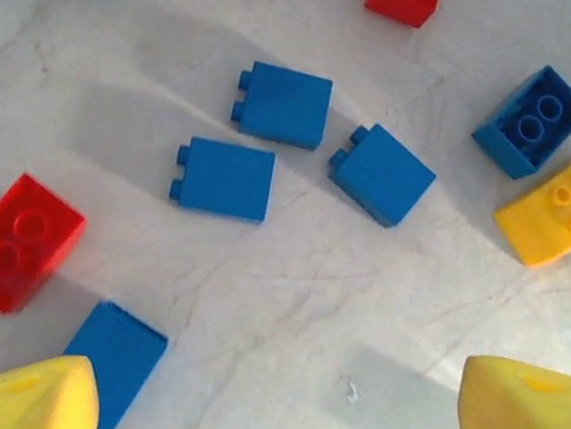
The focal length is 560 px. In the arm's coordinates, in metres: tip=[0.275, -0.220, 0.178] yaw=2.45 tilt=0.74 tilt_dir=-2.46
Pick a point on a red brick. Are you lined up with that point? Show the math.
Red brick: at (14, 241)
Where the gripper would land if lowered vertically: (211, 350)
Gap right in the picture ≈ -0.080 m
Gap up in the picture ≈ 0.043 m
Picture right, in the arm's axes = (cos(yaw), sin(yaw)) = (cos(2.45), sin(2.45)) = (-0.770, 0.638)
Picture up, in the arm's axes = (-sin(yaw), cos(yaw)) = (-0.638, -0.770)
Move = gap right * picture right + gap up * picture up = -0.080 * (-0.770, 0.638) + 0.043 * (-0.638, -0.770) = (0.034, -0.084) m
Goal = tip + move = (0.275, -0.220) + (0.034, -0.084) = (0.309, -0.304) m
Distance to move = sqrt(0.034^2 + (-0.084)^2) = 0.091 m
Lined up (within 0.02 m)? 0.091 >= 0.02, so no
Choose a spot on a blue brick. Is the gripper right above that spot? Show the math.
Blue brick: at (116, 357)
Where the gripper would land if lowered vertically: (211, 350)
Gap right in the picture ≈ -0.037 m
Gap up in the picture ≈ -0.001 m
Picture right, in the arm's axes = (cos(yaw), sin(yaw)) = (cos(2.45), sin(2.45)) = (-0.770, 0.638)
Picture up, in the arm's axes = (-sin(yaw), cos(yaw)) = (-0.638, -0.770)
Move = gap right * picture right + gap up * picture up = -0.037 * (-0.770, 0.638) + (-0.001) * (-0.638, -0.770) = (0.029, -0.023) m
Goal = tip + move = (0.275, -0.220) + (0.029, -0.023) = (0.304, -0.243) m
Distance to move = sqrt(0.029^2 + (-0.023)^2) = 0.037 m
Lined up (within 0.02 m)? 0.037 >= 0.02, so no
